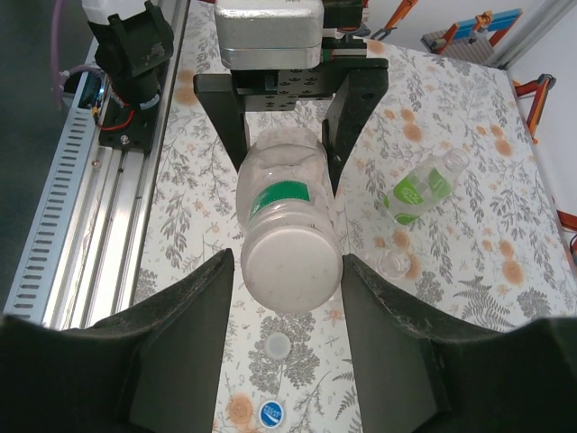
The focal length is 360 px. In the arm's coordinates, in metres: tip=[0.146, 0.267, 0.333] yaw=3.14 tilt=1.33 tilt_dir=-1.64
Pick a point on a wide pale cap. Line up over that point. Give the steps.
Wide pale cap: pixel (290, 266)
Spot straight below the gripper: (286, 260)
Gap right in the picture ≈ -0.001 m
Gap up in the picture ≈ -0.006 m
Picture right, in the arm's axes = (cos(yaw), sin(yaw)) = (cos(3.14), sin(3.14)) = (-1.000, 0.002)
Picture up, in the arm's axes = (-sin(yaw), cos(yaw)) = (-0.002, -1.000)
Move = gap right * picture right + gap up * picture up = -0.001 * (-1.000, 0.002) + (-0.006) * (-0.002, -1.000) = (0.001, 0.006) m
Target = tip + move = (0.146, 0.267) + (0.001, 0.006) = (0.147, 0.273) m
Distance to move = sqrt(0.001^2 + 0.006^2) = 0.006 m
Lined up already (within 0.02 m)? 0.006 < 0.02, so yes
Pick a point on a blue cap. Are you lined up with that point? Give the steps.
Blue cap: pixel (270, 413)
Spot straight below the gripper: (286, 260)
Gap right in the picture ≈ 0.063 m (as if seen from straight overhead; perspective puts the point's pixel left of the landing spot)
Gap up in the picture ≈ -0.077 m
Picture right, in the arm's axes = (cos(yaw), sin(yaw)) = (cos(3.14), sin(3.14)) = (-1.000, 0.002)
Picture up, in the arm's axes = (-sin(yaw), cos(yaw)) = (-0.002, -1.000)
Move = gap right * picture right + gap up * picture up = 0.063 * (-1.000, 0.002) + (-0.077) * (-0.002, -1.000) = (-0.063, 0.077) m
Target = tip + move = (0.146, 0.267) + (-0.063, 0.077) = (0.083, 0.344) m
Distance to move = sqrt((-0.063)^2 + 0.077^2) = 0.099 m
Lined up (within 0.02 m)? 0.099 >= 0.02, so no
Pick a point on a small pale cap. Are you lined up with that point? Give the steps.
Small pale cap: pixel (278, 346)
Spot straight below the gripper: (286, 260)
Gap right in the picture ≈ 0.071 m (as if seen from straight overhead; perspective puts the point's pixel left of the landing spot)
Gap up in the picture ≈ -0.004 m
Picture right, in the arm's axes = (cos(yaw), sin(yaw)) = (cos(3.14), sin(3.14)) = (-1.000, 0.002)
Picture up, in the arm's axes = (-sin(yaw), cos(yaw)) = (-0.002, -1.000)
Move = gap right * picture right + gap up * picture up = 0.071 * (-1.000, 0.002) + (-0.004) * (-0.002, -1.000) = (-0.071, 0.004) m
Target = tip + move = (0.146, 0.267) + (-0.071, 0.004) = (0.075, 0.271) m
Distance to move = sqrt((-0.071)^2 + 0.004^2) = 0.071 m
Lined up (within 0.02 m)? 0.071 >= 0.02, so no
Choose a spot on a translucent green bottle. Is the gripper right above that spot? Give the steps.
Translucent green bottle: pixel (418, 188)
Spot straight below the gripper: (286, 260)
Gap right in the picture ≈ 0.237 m
Gap up in the picture ≈ 0.190 m
Picture right, in the arm's axes = (cos(yaw), sin(yaw)) = (cos(3.14), sin(3.14)) = (-1.000, 0.002)
Picture up, in the arm's axes = (-sin(yaw), cos(yaw)) = (-0.002, -1.000)
Move = gap right * picture right + gap up * picture up = 0.237 * (-1.000, 0.002) + 0.190 * (-0.002, -1.000) = (-0.237, -0.190) m
Target = tip + move = (0.146, 0.267) + (-0.237, -0.190) = (-0.091, 0.077) m
Distance to move = sqrt((-0.237)^2 + (-0.190)^2) = 0.304 m
Lined up (within 0.02 m)? 0.304 >= 0.02, so no
